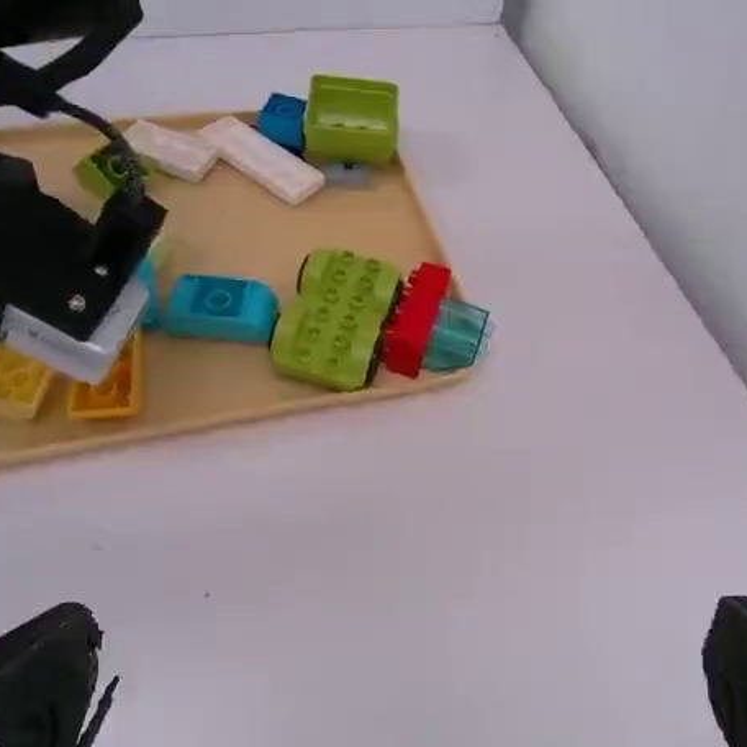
In this image, is the teal brick narrower than 7.3 cm?
a: Yes
b: No
a
Report the longest visible dimension of the teal brick.
a: 4.3 cm
b: 6.1 cm
b
